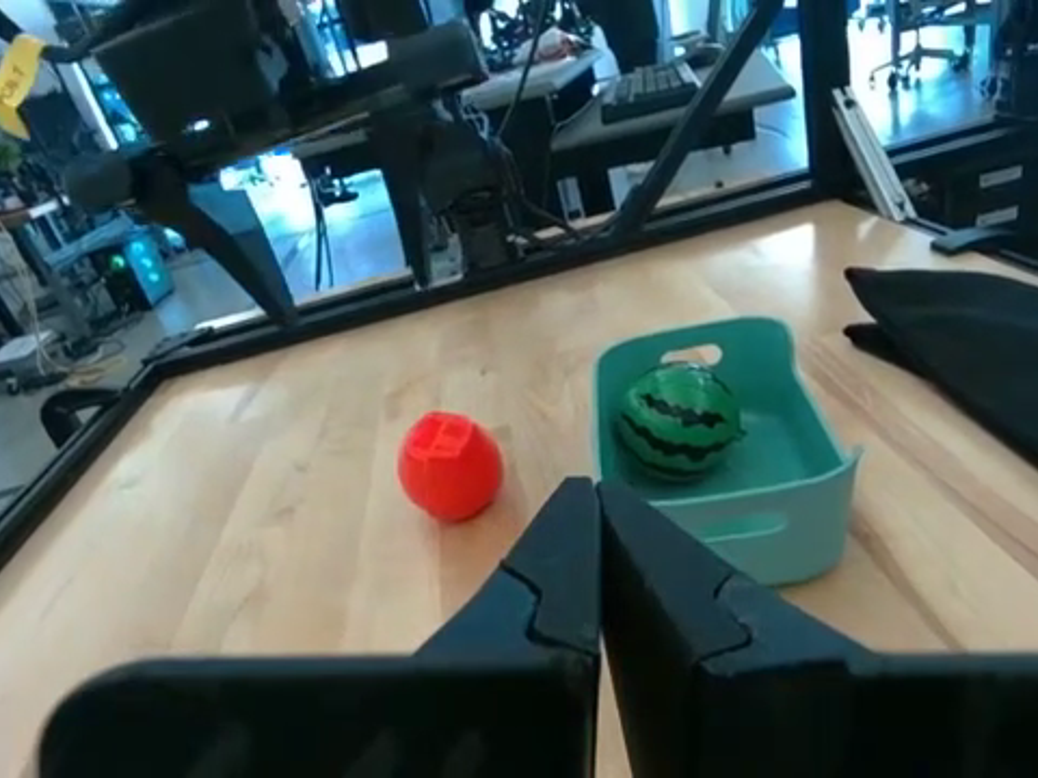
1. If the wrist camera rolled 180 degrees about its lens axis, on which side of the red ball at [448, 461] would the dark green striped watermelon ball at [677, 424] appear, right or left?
Left.
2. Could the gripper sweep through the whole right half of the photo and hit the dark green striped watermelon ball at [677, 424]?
Yes.
